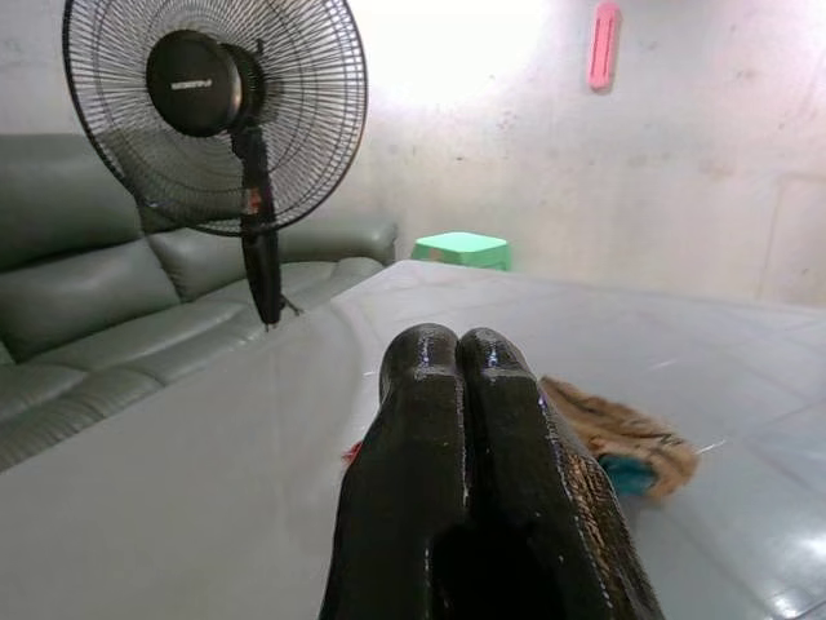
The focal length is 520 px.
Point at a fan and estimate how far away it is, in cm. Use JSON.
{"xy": [222, 109], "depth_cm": 69.1}
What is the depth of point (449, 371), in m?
0.079
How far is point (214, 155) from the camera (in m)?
0.769
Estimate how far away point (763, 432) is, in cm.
40.1
